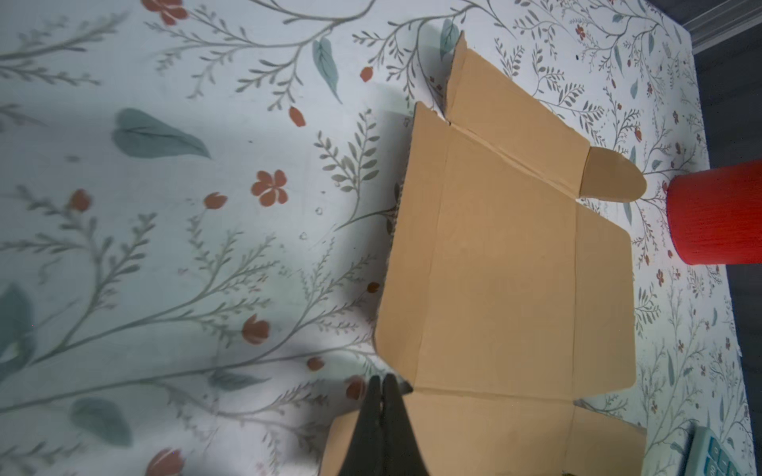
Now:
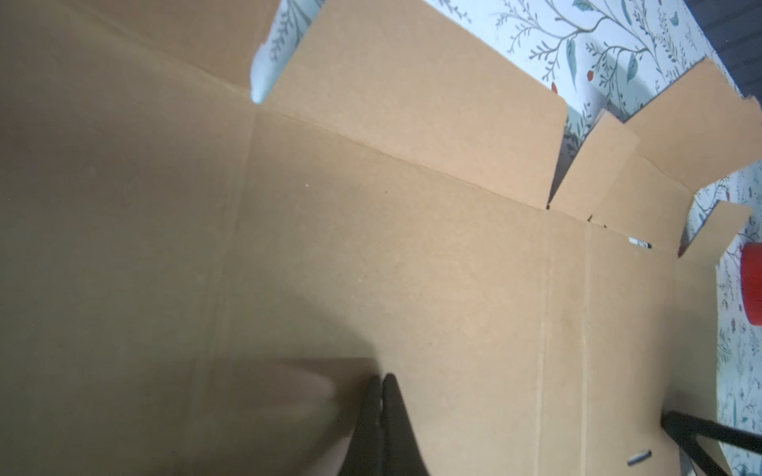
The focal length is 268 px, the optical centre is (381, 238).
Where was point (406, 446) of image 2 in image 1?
on the gripper
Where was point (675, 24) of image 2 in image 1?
out of view
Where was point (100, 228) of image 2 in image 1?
out of view
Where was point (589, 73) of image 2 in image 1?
[365, 70]
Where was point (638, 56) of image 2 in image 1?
[458, 19]
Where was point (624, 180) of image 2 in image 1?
[435, 189]
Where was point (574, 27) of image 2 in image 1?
[324, 22]
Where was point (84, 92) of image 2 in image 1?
out of view
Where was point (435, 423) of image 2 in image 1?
out of view
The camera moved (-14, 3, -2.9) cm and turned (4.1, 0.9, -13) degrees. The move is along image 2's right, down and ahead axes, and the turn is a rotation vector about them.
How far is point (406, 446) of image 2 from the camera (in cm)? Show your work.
Match in image 1: it moves with the camera, so can't triangulate
Depth: about 6.4 cm
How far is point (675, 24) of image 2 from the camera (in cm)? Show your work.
Match in image 1: out of view, so can't triangulate
Depth: about 27.6 cm
